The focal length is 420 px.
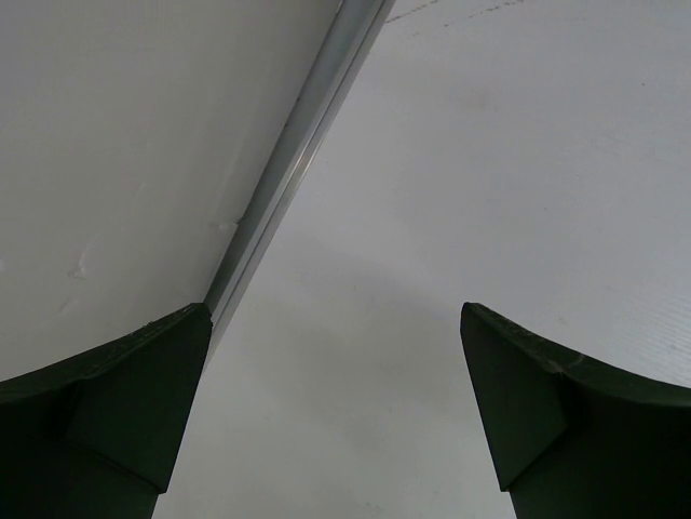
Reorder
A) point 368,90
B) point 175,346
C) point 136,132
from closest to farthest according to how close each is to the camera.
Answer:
point 175,346, point 136,132, point 368,90

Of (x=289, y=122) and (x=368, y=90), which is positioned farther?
(x=289, y=122)

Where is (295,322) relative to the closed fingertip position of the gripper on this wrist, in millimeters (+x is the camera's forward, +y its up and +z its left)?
(223, -34, 41)

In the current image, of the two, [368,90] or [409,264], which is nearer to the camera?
[409,264]

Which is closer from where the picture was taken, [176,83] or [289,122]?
[176,83]

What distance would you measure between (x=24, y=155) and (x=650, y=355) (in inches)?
17.01

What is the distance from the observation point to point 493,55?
0.332m

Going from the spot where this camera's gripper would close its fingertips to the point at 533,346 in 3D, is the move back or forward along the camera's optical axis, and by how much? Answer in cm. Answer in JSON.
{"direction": "back", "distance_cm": 5.0}

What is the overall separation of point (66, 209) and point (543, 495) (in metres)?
0.370

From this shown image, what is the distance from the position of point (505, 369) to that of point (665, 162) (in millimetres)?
244

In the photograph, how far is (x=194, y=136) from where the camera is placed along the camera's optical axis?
397 mm

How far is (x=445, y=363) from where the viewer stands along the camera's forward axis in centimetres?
30.7

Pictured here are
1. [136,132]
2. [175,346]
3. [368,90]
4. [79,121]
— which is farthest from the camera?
[368,90]

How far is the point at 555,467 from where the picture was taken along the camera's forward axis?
0.082m

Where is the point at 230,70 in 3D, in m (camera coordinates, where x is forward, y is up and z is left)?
(0.398, 0.184, 0.112)

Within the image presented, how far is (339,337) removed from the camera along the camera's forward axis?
350mm

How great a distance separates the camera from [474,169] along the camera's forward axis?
1.060 feet

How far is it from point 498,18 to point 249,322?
1.096 ft

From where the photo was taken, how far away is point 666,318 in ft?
0.827

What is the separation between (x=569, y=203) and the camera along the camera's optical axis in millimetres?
288

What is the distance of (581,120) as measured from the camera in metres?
0.294

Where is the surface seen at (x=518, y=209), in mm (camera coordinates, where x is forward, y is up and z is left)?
(303, 41, -122)

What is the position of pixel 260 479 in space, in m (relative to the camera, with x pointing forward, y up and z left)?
(0.360, -0.183, 0.075)

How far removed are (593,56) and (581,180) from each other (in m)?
0.092

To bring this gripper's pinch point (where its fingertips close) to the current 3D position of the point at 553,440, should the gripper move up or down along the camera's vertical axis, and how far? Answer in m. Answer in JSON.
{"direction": "down", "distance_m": 0.018}

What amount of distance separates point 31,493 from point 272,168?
45.0 centimetres

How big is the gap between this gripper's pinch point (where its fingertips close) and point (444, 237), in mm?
196
